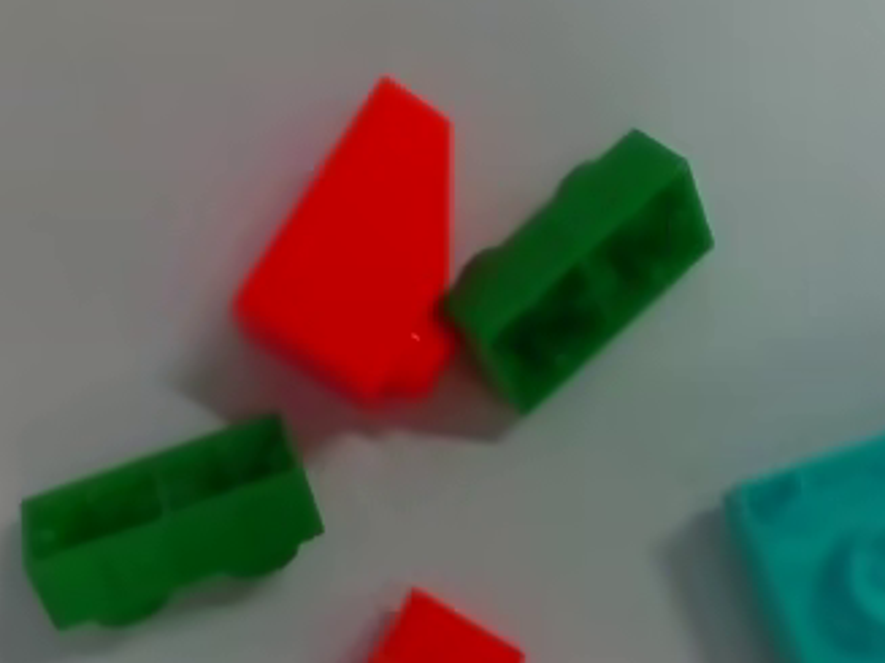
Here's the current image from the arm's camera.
### Work out how far the red wedge @ (355,242) is from the green block @ (575,266). Measure in mm. Leave out the unit.
25

### the green block, width
Measure in mm. Leave out the unit.
17

### What is the longest measurement of the green block, in mm? Leave out the unit.
32

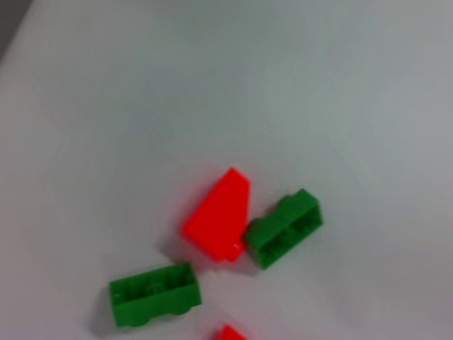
### Work out how far the red wedge @ (219,216) is from the green blocks @ (284,228). Measure in mm. Leave out the unit.
24

### the green blocks, width
Measure in mm. Leave out the unit.
17

### What is the longest measurement of the green blocks, in mm? Leave out the unit.
32

